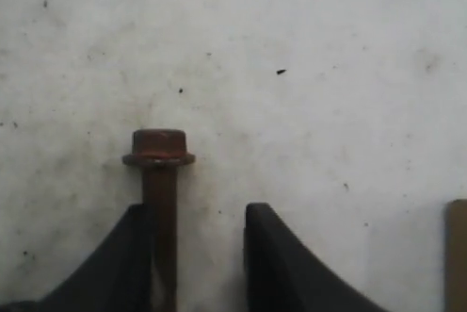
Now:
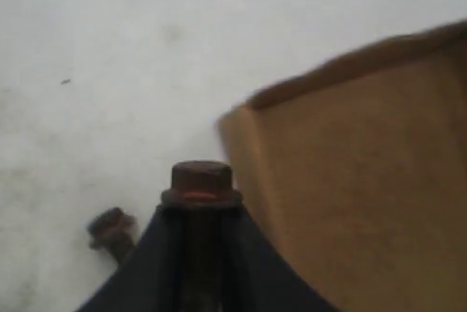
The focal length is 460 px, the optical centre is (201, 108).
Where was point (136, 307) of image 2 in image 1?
on the gripper
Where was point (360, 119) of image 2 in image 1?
out of view
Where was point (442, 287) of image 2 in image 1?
out of view
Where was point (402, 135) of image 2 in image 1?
out of view
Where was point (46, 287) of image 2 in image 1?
hidden
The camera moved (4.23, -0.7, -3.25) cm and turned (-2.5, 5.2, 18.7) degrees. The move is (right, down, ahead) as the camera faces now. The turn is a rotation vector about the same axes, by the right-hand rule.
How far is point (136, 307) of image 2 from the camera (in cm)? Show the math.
Same point in image 1: it moves with the camera, so can't triangulate
Estimated depth ≈ 7.2 cm
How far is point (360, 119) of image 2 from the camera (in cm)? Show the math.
Same point in image 1: out of view, so can't triangulate
Estimated depth ≈ 20.8 cm
